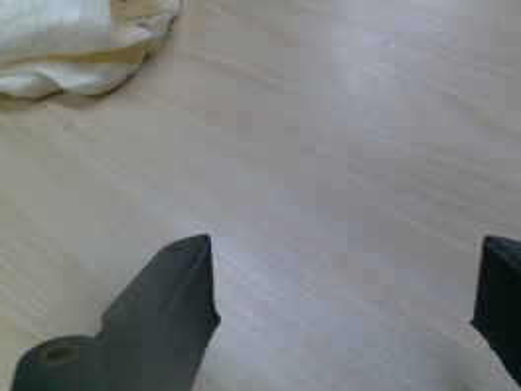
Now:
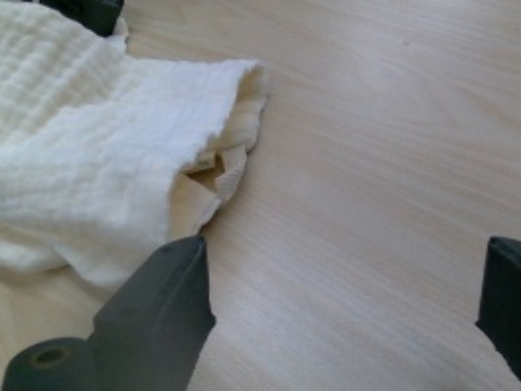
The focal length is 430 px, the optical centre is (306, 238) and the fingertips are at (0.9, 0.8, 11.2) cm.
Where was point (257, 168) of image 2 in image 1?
[228, 177]
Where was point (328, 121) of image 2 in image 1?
[303, 126]
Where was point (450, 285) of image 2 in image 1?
[428, 298]
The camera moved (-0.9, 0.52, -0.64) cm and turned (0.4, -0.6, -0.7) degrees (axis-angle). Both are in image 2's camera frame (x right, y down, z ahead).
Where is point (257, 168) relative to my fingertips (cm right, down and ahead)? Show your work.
Same point in image 1: (228, 177)
Lens distortion: small
With the camera's turn undone = (228, 177) rotated by (-0.4, 0.6, 0.7) degrees = (233, 179)
Shift in x = 233 − 257 = -24 px
Pixels from centre = 233 − 306 = -73 px
Depth = (focal length × move right − pixels from centre × move ahead) / shift = (430 × (-0.9) − (-73) × (-0.64)) / (-24) = (-387 − 46.72) / (-24) = -433.72 / (-24) = 18.1 cm
Right of the camera = (x − centre x) × depth / focal length = (257 − 306) × 18.1 / 430 = -2.1 cm
Down from the camera = (y − centre y) × depth / focal length = (168 − 238) × 18.1 / 430 = -2.9 cm
From the fingertips = (right, down, depth) − fingertips = (-2.1, -2.9, 18.1) − (0.9, 0.8, 11.2) = (-3.0, -3.7, 6.9) cm
Between the fingers? no
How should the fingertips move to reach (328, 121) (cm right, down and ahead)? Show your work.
Same point in image 1: (303, 126)
Lens distortion: small
With the camera's turn undone = (303, 126) rotated by (-0.4, 0.6, 0.7) degrees = (309, 129)
Shift in x = 309 − 328 = -19 px
Pixels from centre = 309 − 306 = 3 px
Depth = (focal length × move right − pixels from centre × move ahead) / shift = (430 × (-0.9) − 3 × (-0.64)) / (-19) = (-387 − (-1.92)) / (-19) = -385.08 / (-19) = 20.3 cm
Right of the camera = (x − centre x) × depth / focal length = (328 − 306) × 20.3 / 430 = 1.0 cm
Down from the camera = (y − centre y) × depth / focal length = (121 − 238) × 20.3 / 430 = -5.5 cm
From the fingertips = (right, down, depth) − fingertips = (1.0, -5.5, 20.3) − (0.9, 0.8, 11.2) = (0.1, -6.3, 9.1) cm
Between the fingers? no
